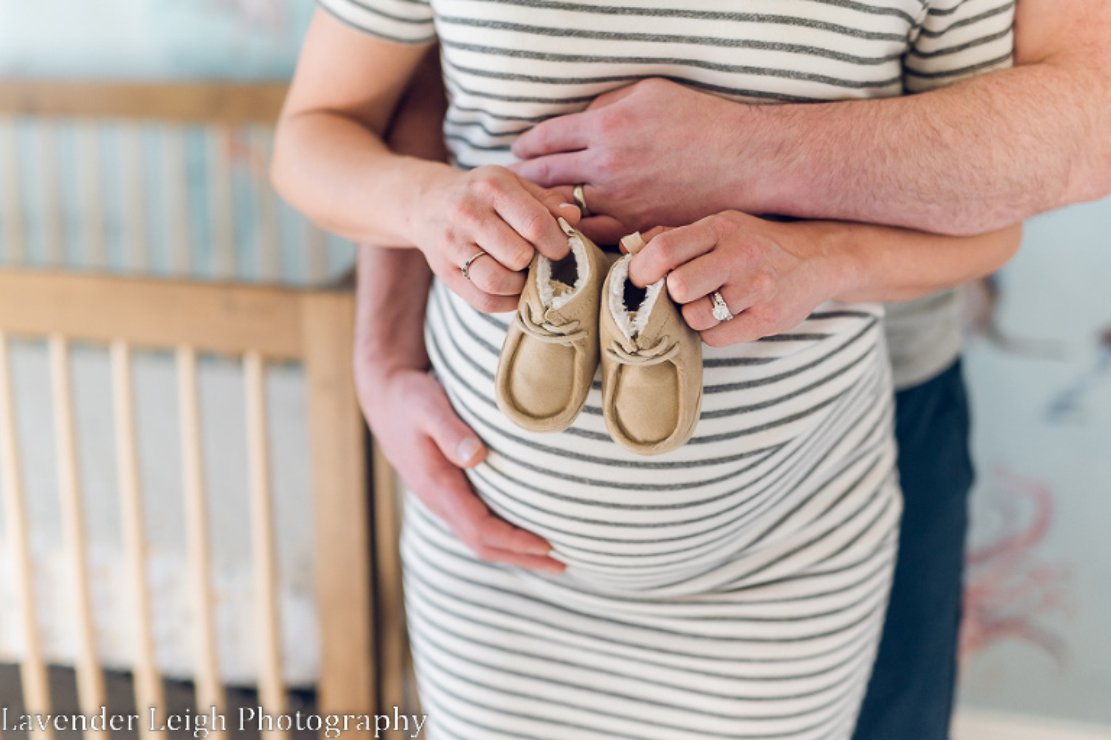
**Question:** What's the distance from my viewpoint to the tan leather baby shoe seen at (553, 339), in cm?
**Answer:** 64.4 centimetres

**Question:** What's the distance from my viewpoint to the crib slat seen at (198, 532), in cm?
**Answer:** 108.9 centimetres

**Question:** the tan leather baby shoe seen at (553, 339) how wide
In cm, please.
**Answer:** 5.1 centimetres

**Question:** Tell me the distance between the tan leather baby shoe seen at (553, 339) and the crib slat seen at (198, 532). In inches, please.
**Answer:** 22.6 inches

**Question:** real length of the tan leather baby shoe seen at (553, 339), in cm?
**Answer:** 11.3 centimetres

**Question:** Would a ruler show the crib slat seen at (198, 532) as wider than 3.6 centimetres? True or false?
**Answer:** false

